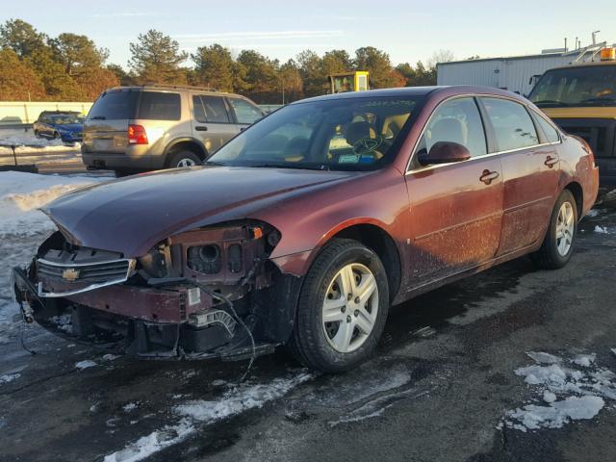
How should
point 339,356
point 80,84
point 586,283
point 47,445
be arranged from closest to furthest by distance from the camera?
point 47,445, point 339,356, point 586,283, point 80,84

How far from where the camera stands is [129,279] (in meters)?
2.99

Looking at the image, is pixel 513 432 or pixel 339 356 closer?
pixel 513 432

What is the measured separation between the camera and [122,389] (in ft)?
11.0

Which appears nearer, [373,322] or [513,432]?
[513,432]

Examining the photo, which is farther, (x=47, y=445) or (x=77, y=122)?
(x=77, y=122)

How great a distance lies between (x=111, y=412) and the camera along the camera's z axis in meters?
3.07

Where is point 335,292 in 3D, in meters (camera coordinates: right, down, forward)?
(0.16, 0.36, 3.47)

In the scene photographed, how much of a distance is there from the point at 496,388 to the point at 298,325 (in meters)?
1.14

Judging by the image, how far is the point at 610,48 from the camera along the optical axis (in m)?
9.89

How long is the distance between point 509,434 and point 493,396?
40 centimetres

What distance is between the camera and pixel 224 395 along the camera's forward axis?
3207 millimetres

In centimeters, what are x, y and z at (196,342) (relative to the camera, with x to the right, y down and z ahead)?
(-56, 56, 296)

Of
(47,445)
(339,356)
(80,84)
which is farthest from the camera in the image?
(80,84)

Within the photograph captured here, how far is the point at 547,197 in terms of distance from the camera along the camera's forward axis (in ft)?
17.0

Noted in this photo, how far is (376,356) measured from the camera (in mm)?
3723

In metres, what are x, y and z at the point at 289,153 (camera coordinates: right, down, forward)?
(-0.14, -0.57, 4.36)

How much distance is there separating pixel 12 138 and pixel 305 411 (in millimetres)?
32887

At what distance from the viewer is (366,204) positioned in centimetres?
354

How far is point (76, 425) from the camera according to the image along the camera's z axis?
295cm

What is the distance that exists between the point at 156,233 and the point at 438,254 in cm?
201

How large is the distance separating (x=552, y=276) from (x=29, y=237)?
571 centimetres

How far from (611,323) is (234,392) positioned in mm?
2776
